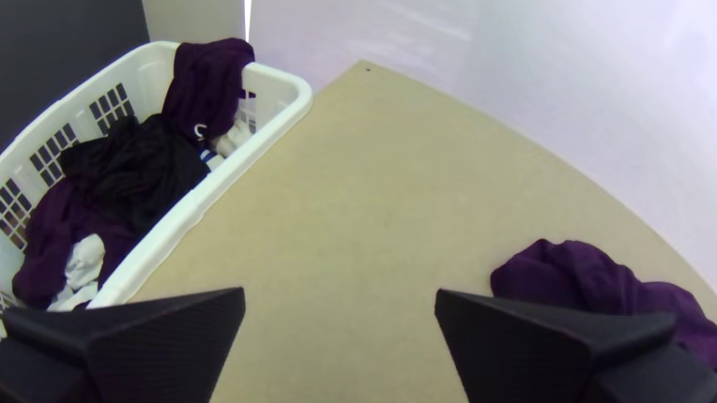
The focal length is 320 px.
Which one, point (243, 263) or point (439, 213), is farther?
point (439, 213)

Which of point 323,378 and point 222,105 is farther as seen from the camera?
point 222,105

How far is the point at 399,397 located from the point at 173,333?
0.202 meters

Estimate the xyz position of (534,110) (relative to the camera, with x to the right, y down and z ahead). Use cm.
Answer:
(32.2, -16.8, 51.2)

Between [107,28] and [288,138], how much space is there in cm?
100.7

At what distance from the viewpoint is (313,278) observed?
257 mm

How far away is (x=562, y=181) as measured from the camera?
0.394m

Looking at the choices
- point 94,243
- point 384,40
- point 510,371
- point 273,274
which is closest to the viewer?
point 510,371

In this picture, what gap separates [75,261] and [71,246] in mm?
29

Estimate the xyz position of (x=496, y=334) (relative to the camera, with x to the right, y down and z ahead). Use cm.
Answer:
(3.6, 3.3, 7.2)

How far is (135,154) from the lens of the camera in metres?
0.406

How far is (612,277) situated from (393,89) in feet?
1.208

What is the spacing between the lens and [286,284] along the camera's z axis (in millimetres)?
250

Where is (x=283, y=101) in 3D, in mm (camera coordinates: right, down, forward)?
(-101, -138, 422)

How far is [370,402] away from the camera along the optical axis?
0.203 m

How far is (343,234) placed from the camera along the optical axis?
0.942 feet

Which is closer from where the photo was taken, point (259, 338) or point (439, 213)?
point (259, 338)

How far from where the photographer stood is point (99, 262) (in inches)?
14.18

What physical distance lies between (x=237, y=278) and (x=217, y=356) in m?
0.175

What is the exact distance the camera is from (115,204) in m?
0.385

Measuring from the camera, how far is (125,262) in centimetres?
21.8

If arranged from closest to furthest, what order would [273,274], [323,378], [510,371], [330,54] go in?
1. [510,371]
2. [323,378]
3. [273,274]
4. [330,54]

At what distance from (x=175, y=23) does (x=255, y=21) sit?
40.0 centimetres
